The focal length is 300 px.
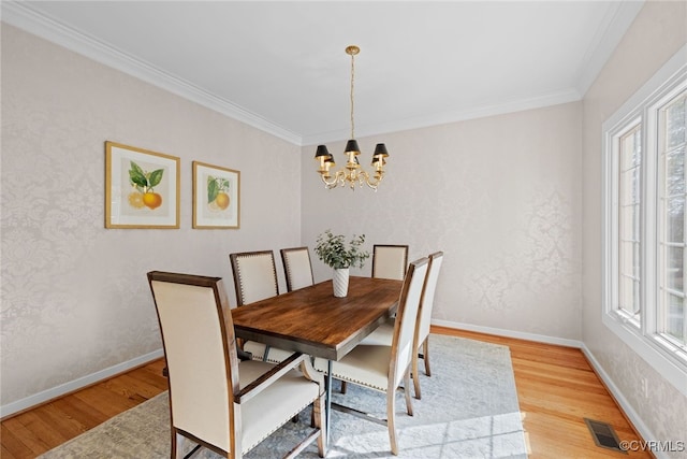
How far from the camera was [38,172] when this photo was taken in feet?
6.89

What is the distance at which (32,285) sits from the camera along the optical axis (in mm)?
2088

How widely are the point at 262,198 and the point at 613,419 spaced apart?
391cm

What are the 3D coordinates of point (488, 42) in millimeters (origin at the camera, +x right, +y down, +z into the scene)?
(1127, -1447, 2348)

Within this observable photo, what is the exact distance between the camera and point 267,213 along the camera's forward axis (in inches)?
164

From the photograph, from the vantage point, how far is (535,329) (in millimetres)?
3322

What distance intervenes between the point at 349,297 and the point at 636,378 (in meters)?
1.86

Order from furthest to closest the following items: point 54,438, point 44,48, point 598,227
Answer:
point 598,227
point 44,48
point 54,438

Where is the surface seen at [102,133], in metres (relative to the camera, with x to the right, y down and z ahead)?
(-1.94, -0.77, 2.44)

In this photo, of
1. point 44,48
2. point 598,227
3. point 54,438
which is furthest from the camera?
point 598,227

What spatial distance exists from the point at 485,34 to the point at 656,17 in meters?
0.93

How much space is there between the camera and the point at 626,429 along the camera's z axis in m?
1.87

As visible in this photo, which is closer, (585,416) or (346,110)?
(585,416)

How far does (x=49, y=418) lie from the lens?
1.98 metres

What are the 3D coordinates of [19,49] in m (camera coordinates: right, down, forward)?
(-2.17, -1.20, 2.03)

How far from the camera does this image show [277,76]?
114 inches

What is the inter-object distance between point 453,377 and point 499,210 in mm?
1953

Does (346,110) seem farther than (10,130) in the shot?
Yes

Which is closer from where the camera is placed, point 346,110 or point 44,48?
point 44,48

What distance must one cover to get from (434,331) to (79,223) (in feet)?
11.8

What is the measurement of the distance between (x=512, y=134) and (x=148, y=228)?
12.7 feet

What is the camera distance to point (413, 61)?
2609 millimetres

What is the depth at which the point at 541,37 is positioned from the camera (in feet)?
7.50
